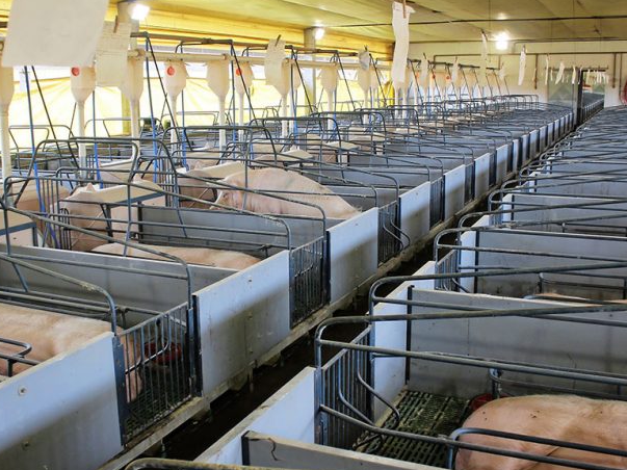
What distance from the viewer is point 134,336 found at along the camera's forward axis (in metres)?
3.85

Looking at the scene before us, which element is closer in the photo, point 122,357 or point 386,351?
point 386,351

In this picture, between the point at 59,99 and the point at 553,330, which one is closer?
the point at 553,330

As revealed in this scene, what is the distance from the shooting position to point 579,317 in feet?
12.0

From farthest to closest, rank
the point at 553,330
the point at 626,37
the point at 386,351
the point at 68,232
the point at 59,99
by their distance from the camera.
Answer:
the point at 626,37 → the point at 59,99 → the point at 68,232 → the point at 553,330 → the point at 386,351

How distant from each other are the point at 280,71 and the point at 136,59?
2.51m

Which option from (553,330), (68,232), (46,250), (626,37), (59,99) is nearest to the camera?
(553,330)

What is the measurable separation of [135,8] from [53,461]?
9.99 m

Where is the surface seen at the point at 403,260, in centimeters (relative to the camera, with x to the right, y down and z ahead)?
(92, 26, 731)

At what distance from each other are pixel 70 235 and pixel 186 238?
1.30m

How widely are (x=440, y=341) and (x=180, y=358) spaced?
152 centimetres

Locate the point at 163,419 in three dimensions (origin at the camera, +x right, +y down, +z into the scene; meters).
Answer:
(-0.82, 1.01, 3.87)

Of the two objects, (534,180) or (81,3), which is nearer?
(81,3)

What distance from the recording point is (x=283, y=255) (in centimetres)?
487

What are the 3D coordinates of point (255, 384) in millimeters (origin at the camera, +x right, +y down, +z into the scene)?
(-417, 1065, 5093)

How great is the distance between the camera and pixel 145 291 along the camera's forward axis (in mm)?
4766

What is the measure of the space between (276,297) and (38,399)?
6.90 ft

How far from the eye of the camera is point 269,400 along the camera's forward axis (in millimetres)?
2707

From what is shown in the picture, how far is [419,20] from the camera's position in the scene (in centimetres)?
1782

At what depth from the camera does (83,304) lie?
385 centimetres

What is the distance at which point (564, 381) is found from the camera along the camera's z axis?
394 cm

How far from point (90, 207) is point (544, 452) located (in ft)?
15.7

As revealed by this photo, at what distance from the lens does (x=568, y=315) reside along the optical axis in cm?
370
